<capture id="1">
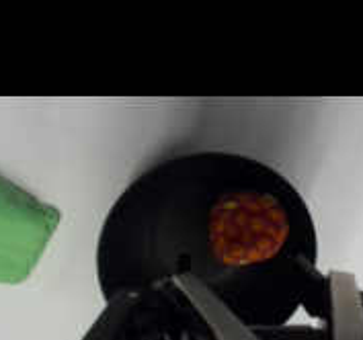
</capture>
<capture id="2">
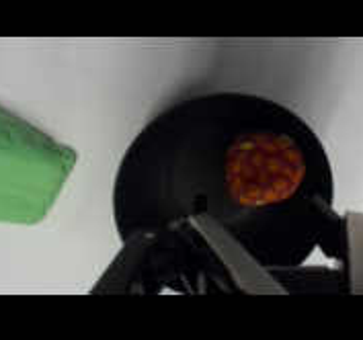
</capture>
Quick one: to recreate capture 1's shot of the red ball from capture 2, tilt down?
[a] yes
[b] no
b
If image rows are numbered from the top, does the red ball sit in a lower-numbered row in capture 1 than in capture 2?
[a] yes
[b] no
b
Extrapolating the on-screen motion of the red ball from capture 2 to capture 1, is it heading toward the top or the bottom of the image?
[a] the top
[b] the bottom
b
